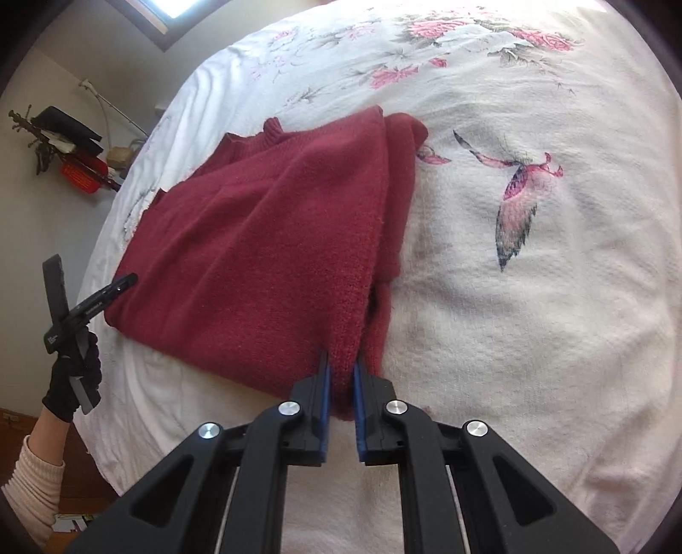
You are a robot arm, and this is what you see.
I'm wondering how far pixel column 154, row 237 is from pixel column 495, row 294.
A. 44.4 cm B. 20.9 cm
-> A
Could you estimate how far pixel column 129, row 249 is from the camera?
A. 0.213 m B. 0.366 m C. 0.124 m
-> B
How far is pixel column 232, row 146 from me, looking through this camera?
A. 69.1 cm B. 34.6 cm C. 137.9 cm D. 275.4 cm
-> B
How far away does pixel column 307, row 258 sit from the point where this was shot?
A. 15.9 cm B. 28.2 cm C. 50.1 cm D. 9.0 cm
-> A
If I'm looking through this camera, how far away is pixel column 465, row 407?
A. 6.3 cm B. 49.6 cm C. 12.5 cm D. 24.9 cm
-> C
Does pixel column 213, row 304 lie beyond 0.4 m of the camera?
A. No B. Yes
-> A
